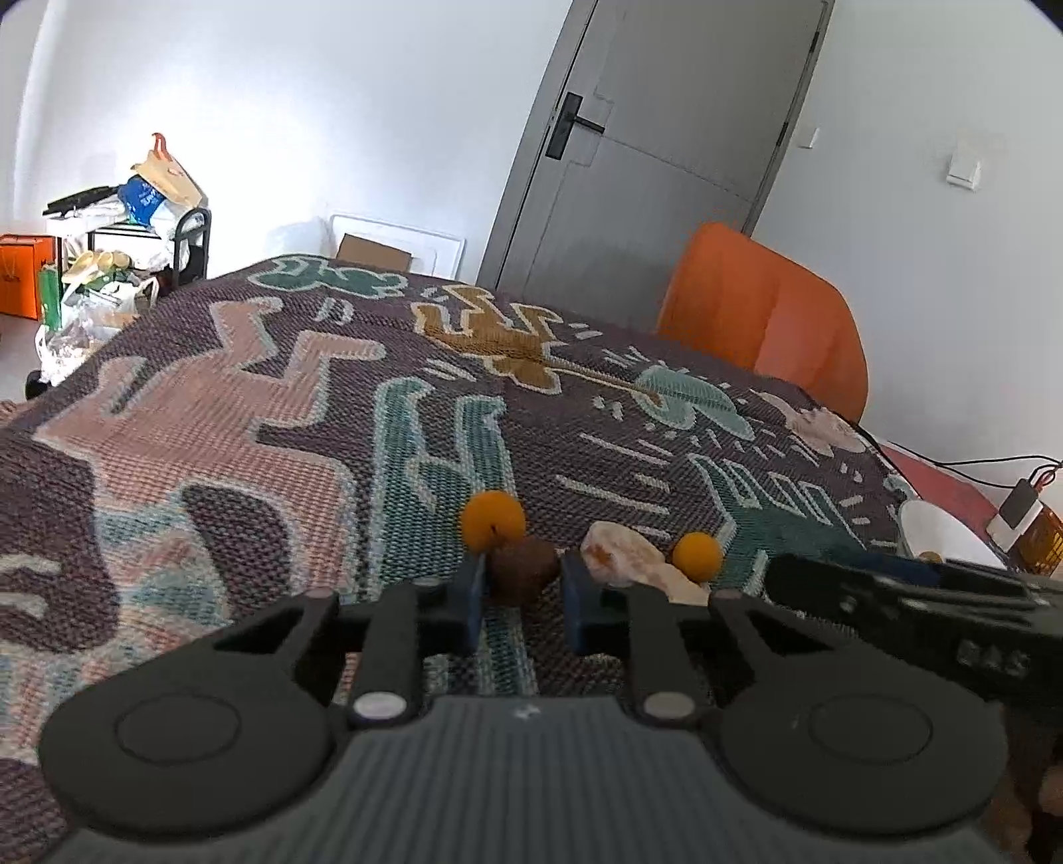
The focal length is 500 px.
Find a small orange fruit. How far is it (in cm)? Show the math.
Location: (492, 517)
Opposite edges: (460, 530), (521, 507)
Span in the image = √((521 − 460)² + (530 − 507)²) = 65 px
True span ≈ 2.5 cm
Distance from the camera = focal length × true span ÷ span in the image = 500 × 2.5 ÷ 65 = 19.2 cm
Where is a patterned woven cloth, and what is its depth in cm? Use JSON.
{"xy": [300, 424], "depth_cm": 21.4}
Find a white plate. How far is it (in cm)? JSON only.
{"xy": [928, 529], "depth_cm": 29.2}
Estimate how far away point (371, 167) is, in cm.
136.5
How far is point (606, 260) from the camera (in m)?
1.621
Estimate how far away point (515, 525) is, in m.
0.183
